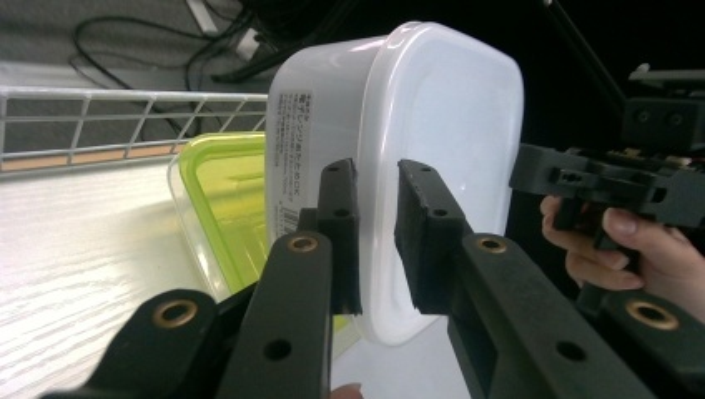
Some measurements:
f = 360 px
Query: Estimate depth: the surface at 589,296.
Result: 24.5 centimeters
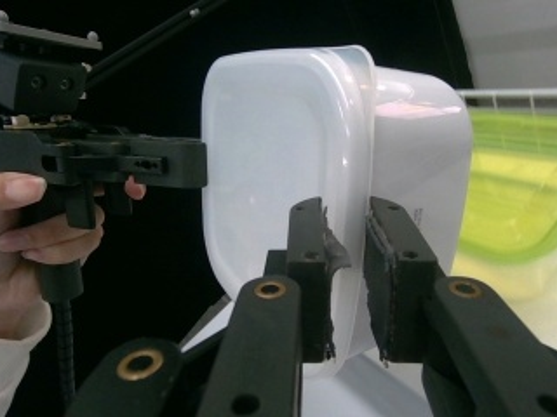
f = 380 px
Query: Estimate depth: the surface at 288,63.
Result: 12.9 centimeters
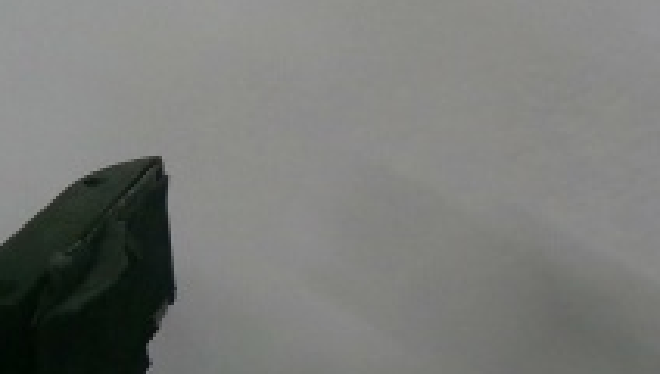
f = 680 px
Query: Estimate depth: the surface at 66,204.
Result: 8.5 centimeters
